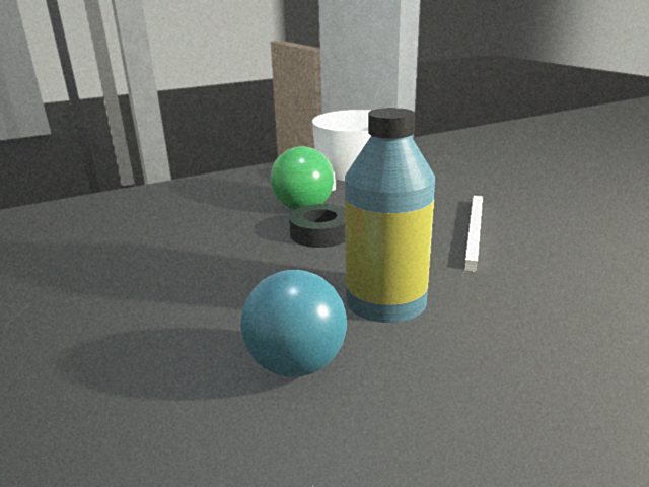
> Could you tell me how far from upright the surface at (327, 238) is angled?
0°
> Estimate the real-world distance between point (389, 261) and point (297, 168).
0.20 m
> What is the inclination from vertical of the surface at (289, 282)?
81°
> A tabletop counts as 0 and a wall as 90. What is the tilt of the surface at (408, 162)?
58°
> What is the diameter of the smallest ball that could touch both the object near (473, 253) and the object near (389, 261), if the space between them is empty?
0.05 m
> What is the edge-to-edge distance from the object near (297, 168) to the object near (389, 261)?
0.13 m
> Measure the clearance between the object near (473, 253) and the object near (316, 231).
0.11 m
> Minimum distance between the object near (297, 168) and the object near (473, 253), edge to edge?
0.14 m
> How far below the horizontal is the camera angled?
26°
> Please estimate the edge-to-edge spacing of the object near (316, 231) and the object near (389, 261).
0.07 m
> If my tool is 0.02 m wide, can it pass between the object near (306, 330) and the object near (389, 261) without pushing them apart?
yes
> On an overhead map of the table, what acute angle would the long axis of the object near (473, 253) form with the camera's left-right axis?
74°
